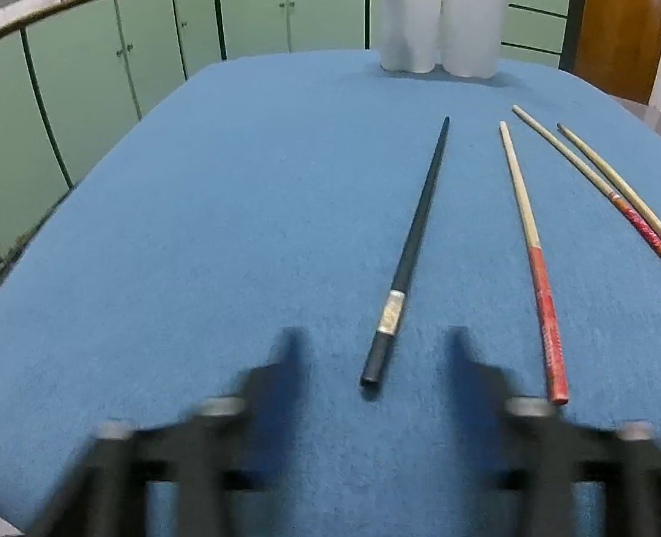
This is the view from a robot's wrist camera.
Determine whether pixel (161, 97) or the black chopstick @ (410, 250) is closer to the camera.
black chopstick @ (410, 250)
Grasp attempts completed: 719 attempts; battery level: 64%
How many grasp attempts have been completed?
719 grasp attempts have been completed.
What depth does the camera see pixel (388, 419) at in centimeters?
11.2
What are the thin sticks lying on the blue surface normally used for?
They are normally used for picking up and eating food.
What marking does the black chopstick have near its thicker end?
A pale, shiny band
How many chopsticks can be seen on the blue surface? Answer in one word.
Four
